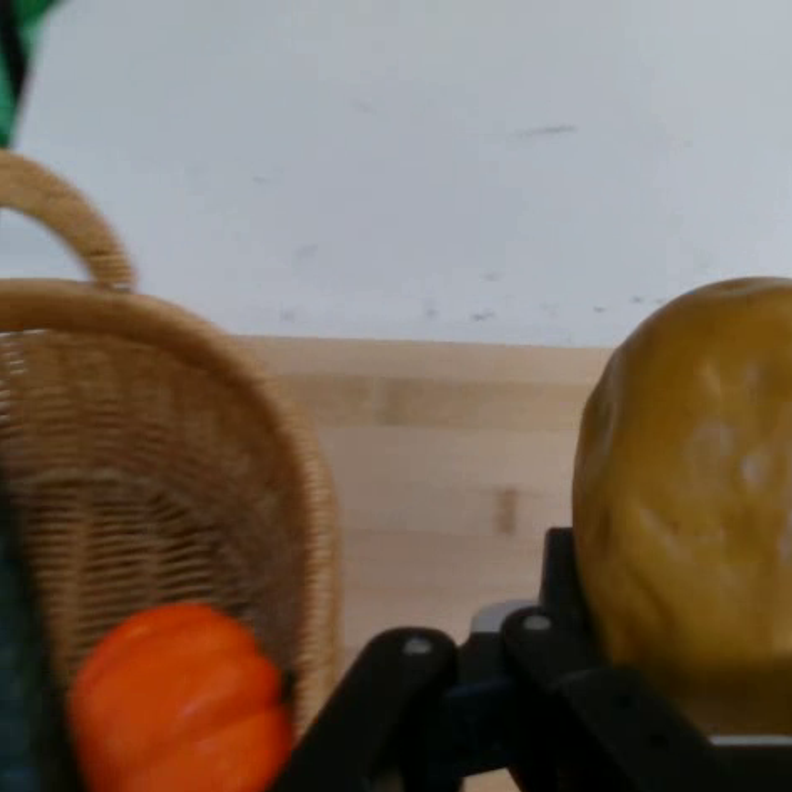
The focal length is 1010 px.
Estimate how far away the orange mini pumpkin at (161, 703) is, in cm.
29.2
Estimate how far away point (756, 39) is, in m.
0.555
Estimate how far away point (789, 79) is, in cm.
53.6
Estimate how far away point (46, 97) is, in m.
0.583
